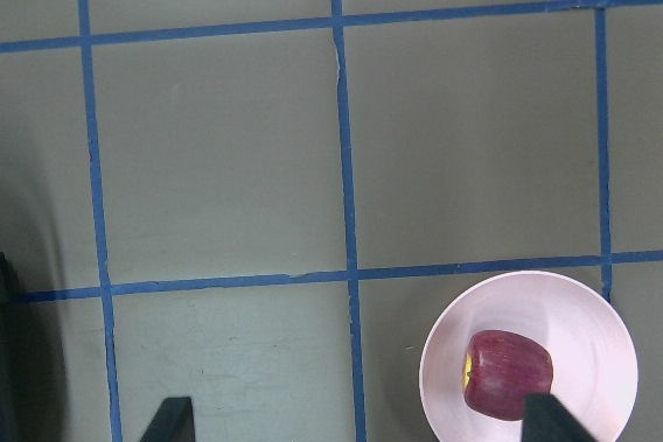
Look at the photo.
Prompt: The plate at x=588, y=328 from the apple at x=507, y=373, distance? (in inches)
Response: approx 4.8 inches

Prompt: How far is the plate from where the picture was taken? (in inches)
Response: About 20.1 inches.

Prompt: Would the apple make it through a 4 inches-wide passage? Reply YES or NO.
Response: YES

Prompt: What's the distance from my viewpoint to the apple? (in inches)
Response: The depth is 17.7 inches.

